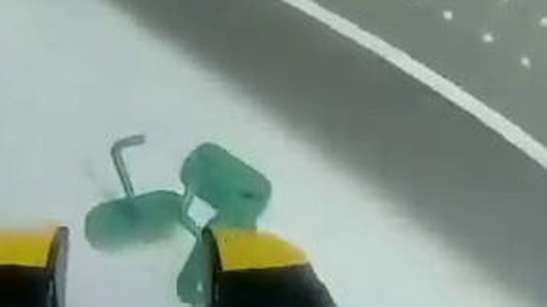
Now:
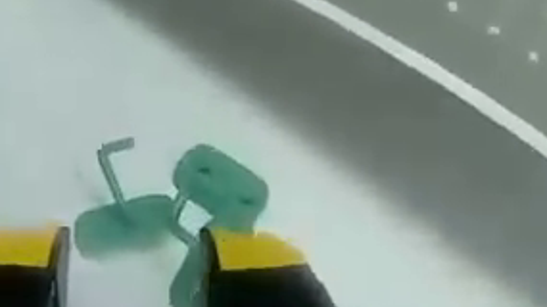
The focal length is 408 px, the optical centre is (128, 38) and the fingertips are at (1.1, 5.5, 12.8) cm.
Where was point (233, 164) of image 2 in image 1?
[237, 162]
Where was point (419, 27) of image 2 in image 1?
[415, 35]
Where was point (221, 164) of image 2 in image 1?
[226, 162]
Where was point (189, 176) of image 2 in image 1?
[196, 173]
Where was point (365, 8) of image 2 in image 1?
[364, 16]
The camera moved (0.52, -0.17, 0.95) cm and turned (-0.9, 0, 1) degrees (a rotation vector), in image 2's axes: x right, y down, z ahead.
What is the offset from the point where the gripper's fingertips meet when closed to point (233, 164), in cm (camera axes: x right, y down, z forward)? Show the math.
Match in image 1: (237, 162)
Lens distortion: small
Without the rotation = (237, 162) rotated by (0.9, 0, -1) degrees = (239, 153)
Parallax in y = 153 - 164 = -11 px
Pixels from centre = 153 - 38 = 115 px
Depth = (focal length * move down - pixels from centre * move ahead) / parallax = (408 * (-0.17) - 115 * 0.95) / (-11) = (-69.36 - 109.25) / (-11) = -178.61 / (-11) = 16.2 cm
Right of the camera: about 4.4 cm
Down from the camera: about 5.3 cm
Offset = (right, down, depth) - fingertips = (4.4, 5.3, 16.2) - (1.1, 5.5, 12.8) = (3.3, -0.2, 3.4) cm
Between the fingers? no
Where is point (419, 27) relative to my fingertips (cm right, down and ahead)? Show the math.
Match in image 1: (415, 35)
Lens distortion: too large to triangulate
Depth: about 18.0 cm
Right of the camera: about 15.8 cm
Down from the camera: about -0.6 cm
Offset = (right, down, depth) - fingertips = (15.8, -0.6, 18.0) - (1.1, 5.5, 12.8) = (14.7, -6.1, 5.2) cm
Between the fingers? no
